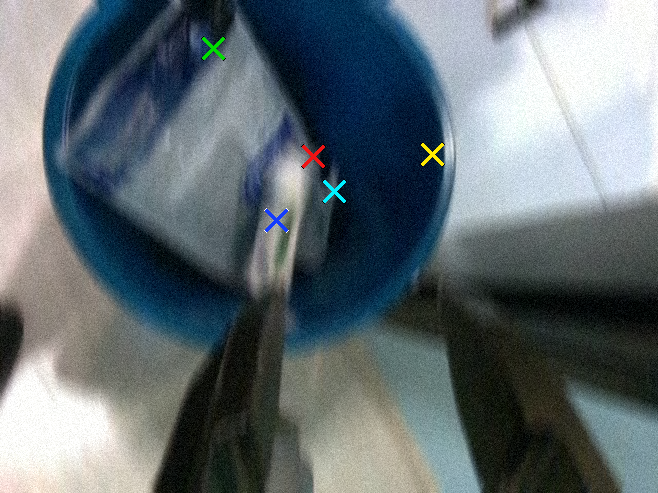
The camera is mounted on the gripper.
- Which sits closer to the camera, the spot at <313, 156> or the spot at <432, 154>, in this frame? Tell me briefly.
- I'd say the spot at <432, 154>.
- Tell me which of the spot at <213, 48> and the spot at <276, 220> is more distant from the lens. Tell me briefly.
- The spot at <276, 220>, I'd say.
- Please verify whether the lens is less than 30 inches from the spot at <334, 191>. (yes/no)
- Yes.
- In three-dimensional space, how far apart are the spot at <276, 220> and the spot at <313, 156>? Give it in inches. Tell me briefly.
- Looks like 3 inches.
